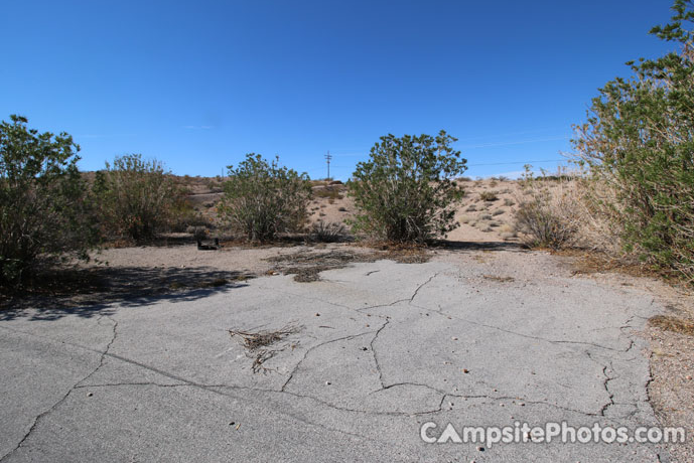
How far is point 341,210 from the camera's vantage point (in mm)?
23652

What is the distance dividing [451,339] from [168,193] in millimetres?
12702

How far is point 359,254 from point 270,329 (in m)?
5.53

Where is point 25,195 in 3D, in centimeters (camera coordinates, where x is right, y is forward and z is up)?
(-489, 584, 55)

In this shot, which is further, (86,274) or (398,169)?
(398,169)

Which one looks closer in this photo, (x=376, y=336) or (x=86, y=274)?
(x=376, y=336)

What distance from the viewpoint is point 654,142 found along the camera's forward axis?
557cm

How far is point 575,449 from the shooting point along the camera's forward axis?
230 cm

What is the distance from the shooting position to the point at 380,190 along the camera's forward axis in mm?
10912

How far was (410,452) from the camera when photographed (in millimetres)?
2262

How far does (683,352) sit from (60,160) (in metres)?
8.31

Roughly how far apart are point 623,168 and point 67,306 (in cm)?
847

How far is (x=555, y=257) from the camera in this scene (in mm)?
9000

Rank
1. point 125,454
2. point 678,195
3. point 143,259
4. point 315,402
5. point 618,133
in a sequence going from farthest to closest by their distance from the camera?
1. point 143,259
2. point 618,133
3. point 678,195
4. point 315,402
5. point 125,454

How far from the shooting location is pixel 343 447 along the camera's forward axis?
2310 mm

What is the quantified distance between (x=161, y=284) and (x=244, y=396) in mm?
4359

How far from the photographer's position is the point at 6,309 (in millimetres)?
4911

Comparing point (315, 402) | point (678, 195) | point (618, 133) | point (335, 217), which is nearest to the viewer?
point (315, 402)

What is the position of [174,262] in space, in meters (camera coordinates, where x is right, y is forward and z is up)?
(-3.99, 8.91, -0.71)

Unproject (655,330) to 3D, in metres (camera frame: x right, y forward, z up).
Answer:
(3.30, 4.12, -1.06)

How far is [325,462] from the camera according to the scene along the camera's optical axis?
2.18 meters

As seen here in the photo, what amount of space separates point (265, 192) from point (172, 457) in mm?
10901

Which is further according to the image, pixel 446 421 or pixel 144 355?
pixel 144 355
